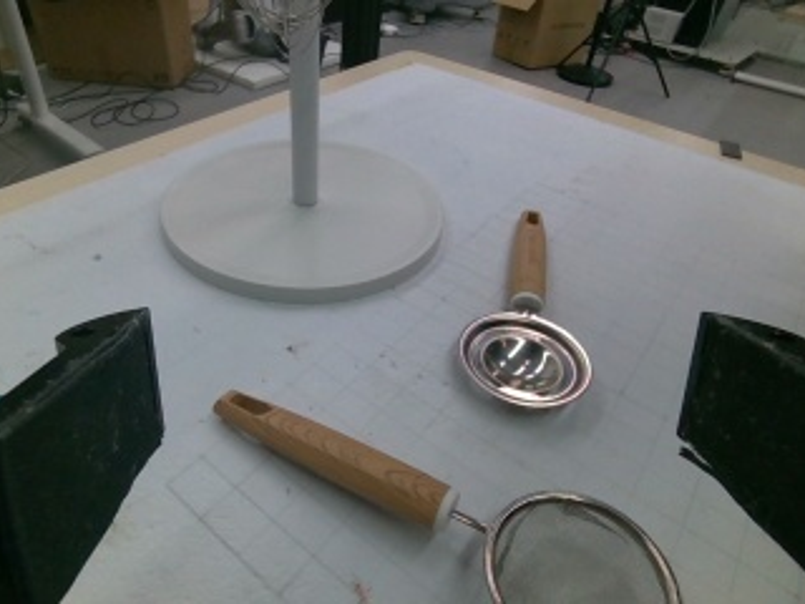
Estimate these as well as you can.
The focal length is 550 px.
Q: What's the handle at pixel (388, 484)'s width?
A: 19mm
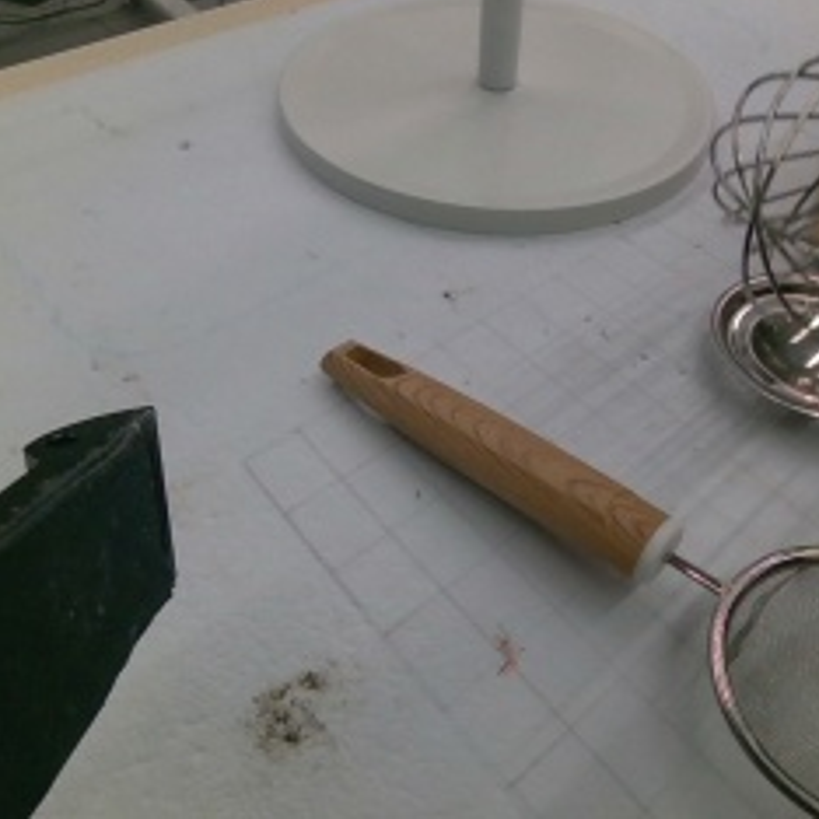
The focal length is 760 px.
Q: What's the wooden handle at pixel (530, 474)'s width?
A: 19mm
